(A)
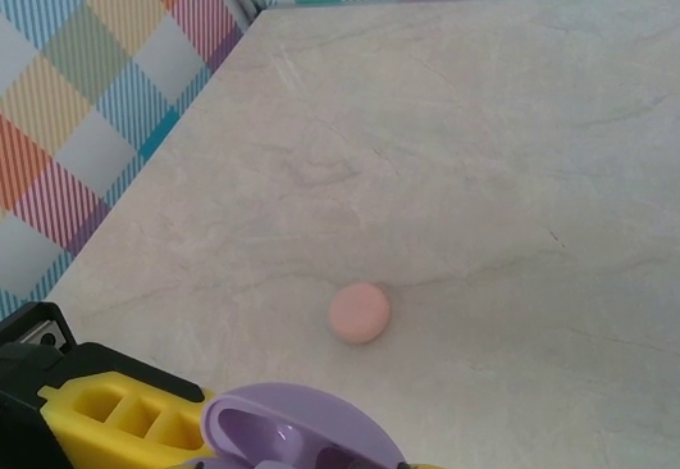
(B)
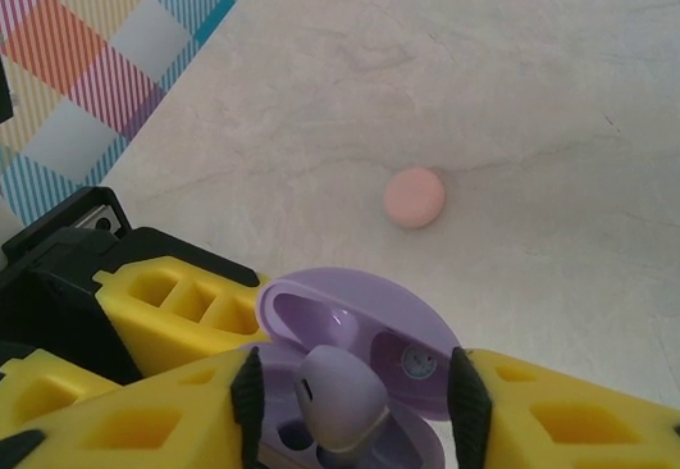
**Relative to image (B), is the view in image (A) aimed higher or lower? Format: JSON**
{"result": "higher"}

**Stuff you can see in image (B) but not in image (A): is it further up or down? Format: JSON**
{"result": "down"}

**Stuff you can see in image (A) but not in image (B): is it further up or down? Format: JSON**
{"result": "up"}

